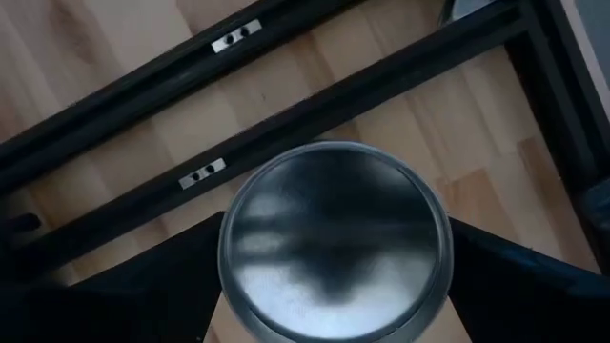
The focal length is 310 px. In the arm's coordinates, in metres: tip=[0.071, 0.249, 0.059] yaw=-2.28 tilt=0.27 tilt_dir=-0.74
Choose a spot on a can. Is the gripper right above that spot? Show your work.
Can: pixel (333, 242)
Going straight down, the gripper lands at: (335, 228)
Gap right in the image ≈ -0.003 m
Gap up in the image ≈ 0.002 m
Image right, in the arm's axes = (cos(yaw), sin(yaw)) = (cos(-2.28), sin(-2.28)) = (-0.651, -0.759)
Image up, in the arm's axes = (-sin(yaw), cos(yaw)) = (0.759, -0.651)
Move = gap right · image right + gap up · image up = -0.003 · (-0.651, -0.759) + 0.002 · (0.759, -0.651) = (0.003, 0.001) m
New position = tip + move = (0.071, 0.249) + (0.003, 0.001) = (0.074, 0.250) m
Length of the move = √(0.003² + 0.001²) = 0.003 m
Lined up (within 0.02 m)? 0.003 < 0.02, so yes
